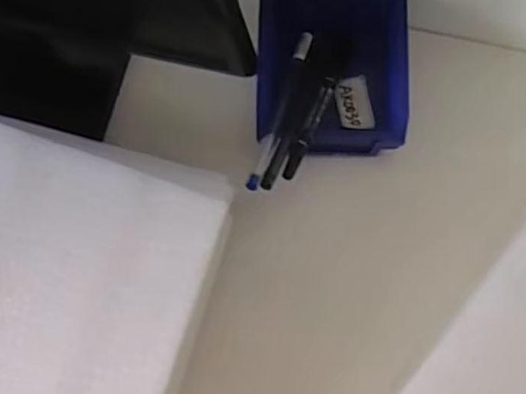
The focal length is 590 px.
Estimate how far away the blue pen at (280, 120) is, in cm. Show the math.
Edge pixels: (310, 33), (252, 191)
True size across the view ≈ 11.8 cm
Size in the image = √((310 - 252)² + (191 - 33)²) = 168 px
Depth = focal length · true size / size in the image = 590 · 11.8 / 168 = 41.4 cm
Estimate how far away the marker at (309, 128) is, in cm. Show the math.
Edge pixels: (335, 79), (283, 178)
True size across the view ≈ 7.7 cm
Size in the image = √((335 - 283)² + (178 - 79)²) = 112 px
Depth = focal length · true size / size in the image = 590 · 7.7 / 112 = 40.6 cm
